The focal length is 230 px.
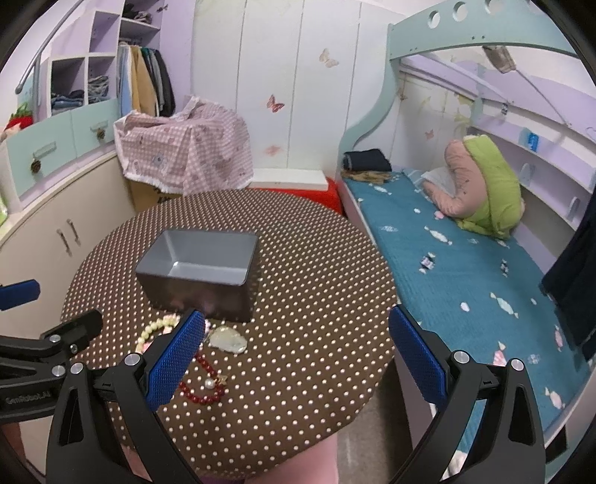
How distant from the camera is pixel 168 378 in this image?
69 mm

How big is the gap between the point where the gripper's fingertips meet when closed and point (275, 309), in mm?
164

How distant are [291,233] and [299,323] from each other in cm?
19.5

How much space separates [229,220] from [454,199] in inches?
51.33

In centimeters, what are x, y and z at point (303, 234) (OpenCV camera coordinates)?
(1.8, -2.4, 42.5)

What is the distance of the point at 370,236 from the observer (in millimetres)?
1024

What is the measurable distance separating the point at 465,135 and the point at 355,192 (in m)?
1.29

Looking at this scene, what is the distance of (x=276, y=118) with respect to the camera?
147.0 cm

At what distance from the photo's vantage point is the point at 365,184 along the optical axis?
4.684ft

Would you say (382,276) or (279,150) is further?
(279,150)

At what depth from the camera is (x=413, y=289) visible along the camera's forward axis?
2.331 feet

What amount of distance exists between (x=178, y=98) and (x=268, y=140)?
0.76 m

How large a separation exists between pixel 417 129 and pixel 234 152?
1.38 meters

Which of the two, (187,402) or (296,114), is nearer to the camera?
(187,402)

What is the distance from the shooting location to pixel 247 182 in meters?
1.44

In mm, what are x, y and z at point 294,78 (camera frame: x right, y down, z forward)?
(7, -1171, 1283)

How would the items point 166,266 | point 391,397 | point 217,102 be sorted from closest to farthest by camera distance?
point 166,266
point 391,397
point 217,102

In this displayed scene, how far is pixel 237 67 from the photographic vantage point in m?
1.21

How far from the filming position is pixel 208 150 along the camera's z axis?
99.0cm

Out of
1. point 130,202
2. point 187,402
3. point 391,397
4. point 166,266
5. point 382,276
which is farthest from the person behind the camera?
point 130,202

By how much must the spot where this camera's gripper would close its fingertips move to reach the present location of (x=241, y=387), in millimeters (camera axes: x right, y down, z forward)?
(-54, 106, 70)

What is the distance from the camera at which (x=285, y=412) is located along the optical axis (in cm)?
18.1

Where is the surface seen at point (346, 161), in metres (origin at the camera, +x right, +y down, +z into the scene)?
(0.360, -0.584, 1.459)

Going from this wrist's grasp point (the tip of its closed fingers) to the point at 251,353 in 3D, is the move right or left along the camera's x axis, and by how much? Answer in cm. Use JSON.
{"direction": "left", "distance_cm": 4.7}

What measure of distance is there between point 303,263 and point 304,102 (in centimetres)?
147.5

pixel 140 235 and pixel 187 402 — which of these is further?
pixel 140 235

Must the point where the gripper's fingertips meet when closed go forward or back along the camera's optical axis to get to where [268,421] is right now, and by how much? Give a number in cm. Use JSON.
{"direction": "forward", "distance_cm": 4.3}
